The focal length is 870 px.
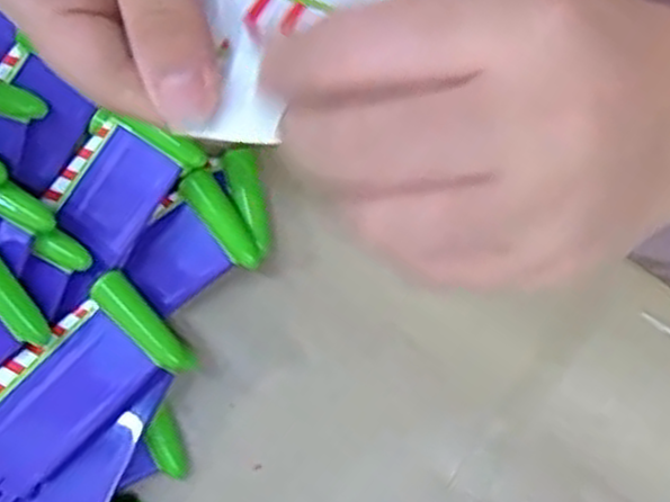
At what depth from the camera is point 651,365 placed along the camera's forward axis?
0.974ft

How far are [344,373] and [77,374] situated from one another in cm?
8.9

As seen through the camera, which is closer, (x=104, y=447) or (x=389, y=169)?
(x=389, y=169)

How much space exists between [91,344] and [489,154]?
16.0 cm

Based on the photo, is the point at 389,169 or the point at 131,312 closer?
the point at 389,169

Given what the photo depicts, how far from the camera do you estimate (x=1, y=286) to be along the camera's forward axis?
276 millimetres

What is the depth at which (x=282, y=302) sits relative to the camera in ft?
1.00

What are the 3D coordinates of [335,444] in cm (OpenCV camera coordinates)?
(0.0, 6.7, 29.6)

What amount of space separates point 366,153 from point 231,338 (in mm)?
143

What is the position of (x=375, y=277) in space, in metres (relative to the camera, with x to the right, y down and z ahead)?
(0.014, 0.010, 0.307)

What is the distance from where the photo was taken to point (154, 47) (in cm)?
21.8

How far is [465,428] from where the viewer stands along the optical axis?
29.5 centimetres

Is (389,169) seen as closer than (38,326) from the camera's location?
Yes

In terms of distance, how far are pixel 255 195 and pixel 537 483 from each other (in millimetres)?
139

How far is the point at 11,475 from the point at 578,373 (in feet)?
0.62

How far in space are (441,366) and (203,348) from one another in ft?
0.27

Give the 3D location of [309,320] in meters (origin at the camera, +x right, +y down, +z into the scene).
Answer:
(-0.009, 0.025, 0.305)

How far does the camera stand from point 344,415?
0.30 metres

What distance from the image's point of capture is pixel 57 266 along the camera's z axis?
285mm

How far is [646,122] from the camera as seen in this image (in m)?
0.20

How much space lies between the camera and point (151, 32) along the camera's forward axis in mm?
216
